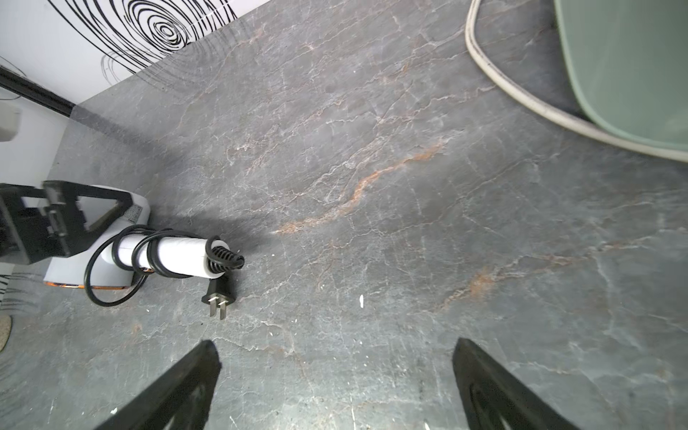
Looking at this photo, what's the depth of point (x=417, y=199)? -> roughly 0.193 meters
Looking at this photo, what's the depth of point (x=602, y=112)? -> roughly 0.137 meters
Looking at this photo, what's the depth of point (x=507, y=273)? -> roughly 0.157 meters
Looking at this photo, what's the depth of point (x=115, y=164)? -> roughly 0.429 meters
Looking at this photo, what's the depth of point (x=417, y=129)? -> roughly 0.208 meters
